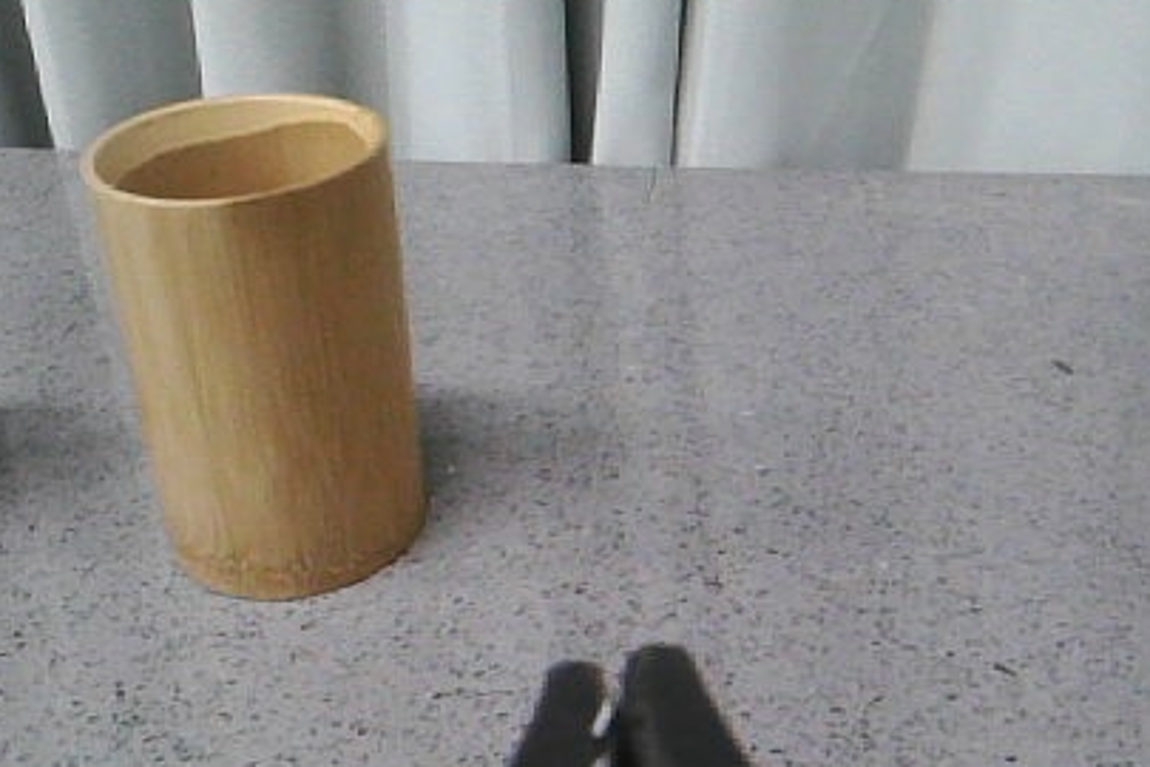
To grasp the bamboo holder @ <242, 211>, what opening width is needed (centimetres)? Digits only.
7.6
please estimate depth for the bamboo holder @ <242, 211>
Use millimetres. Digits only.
348
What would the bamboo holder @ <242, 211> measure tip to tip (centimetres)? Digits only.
14.7
